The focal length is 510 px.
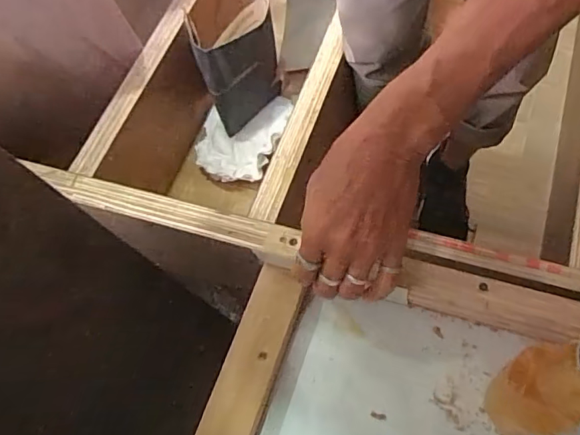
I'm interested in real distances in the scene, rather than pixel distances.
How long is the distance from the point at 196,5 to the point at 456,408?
68.3cm

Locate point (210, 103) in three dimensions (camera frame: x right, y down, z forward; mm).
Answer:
(-124, -186, 878)

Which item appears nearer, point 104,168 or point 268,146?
point 104,168

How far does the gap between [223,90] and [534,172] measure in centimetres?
69.9

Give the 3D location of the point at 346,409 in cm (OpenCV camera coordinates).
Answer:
(4.7, 15.8, 40.4)

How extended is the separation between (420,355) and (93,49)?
0.600 meters

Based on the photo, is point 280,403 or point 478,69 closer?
point 478,69

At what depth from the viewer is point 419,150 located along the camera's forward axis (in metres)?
0.340

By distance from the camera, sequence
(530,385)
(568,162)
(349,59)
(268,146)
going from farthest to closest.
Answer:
(568,162)
(268,146)
(349,59)
(530,385)

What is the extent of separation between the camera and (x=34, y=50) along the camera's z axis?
71.6 centimetres

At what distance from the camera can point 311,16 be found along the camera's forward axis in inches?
39.65

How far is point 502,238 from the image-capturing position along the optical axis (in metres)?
1.015

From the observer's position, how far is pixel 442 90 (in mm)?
313

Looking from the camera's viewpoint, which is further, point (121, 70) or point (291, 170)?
point (121, 70)

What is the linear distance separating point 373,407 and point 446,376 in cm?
6.5

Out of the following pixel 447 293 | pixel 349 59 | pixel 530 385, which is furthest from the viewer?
pixel 349 59

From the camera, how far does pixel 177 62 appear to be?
0.785 m

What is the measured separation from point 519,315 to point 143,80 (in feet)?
1.926

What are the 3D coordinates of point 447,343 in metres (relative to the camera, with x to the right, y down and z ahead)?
(0.135, 0.108, 0.412)

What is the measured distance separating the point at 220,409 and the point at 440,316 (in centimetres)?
19.5

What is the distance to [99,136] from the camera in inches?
27.76

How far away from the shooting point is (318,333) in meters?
0.434

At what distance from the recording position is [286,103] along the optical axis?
0.871 m
